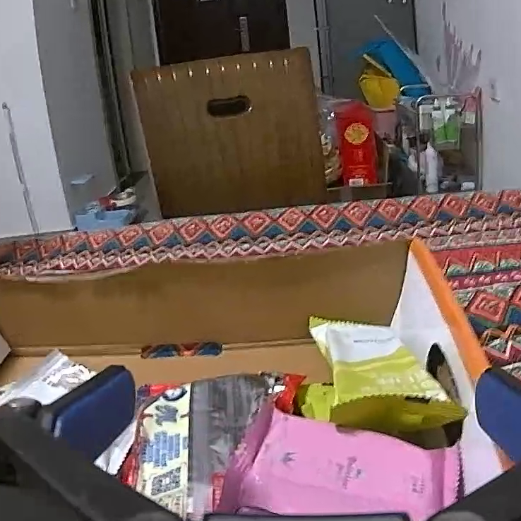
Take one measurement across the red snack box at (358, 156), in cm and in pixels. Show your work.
Real size ≈ 29.6 cm
Endpoints: (353, 103), (361, 185)
Size in the image = √((361 − 353)² + (185 − 103)²) = 82 px
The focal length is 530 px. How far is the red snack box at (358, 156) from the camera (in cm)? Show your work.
Depth = focal length × real size / size in the image = 530 × 29.6 / 82 = 191.3 cm
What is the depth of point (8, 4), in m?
2.19
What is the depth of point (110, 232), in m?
0.59
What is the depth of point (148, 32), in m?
4.22
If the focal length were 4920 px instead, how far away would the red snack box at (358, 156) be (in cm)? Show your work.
Depth = focal length × real size / size in the image = 4920 × 29.6 / 82 = 1776.0 cm
